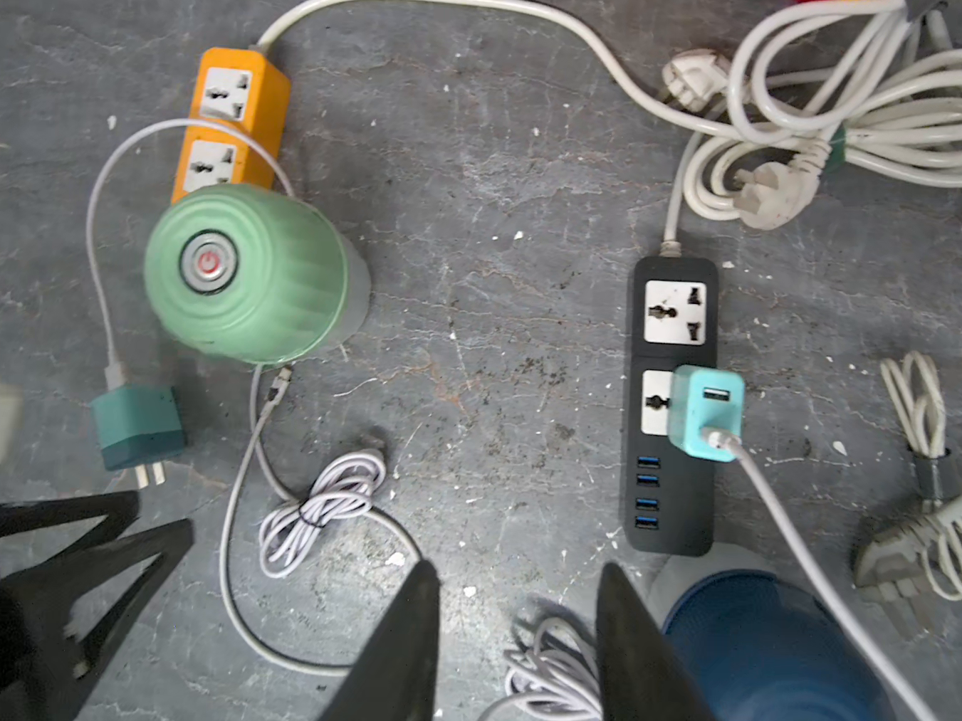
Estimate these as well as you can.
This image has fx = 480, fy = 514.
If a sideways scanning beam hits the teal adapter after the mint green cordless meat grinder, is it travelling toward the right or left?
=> right
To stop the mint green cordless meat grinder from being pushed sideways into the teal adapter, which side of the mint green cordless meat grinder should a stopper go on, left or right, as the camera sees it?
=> right
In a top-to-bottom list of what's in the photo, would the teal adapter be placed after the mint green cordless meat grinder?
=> yes
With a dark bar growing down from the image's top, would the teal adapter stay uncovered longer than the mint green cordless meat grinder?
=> yes
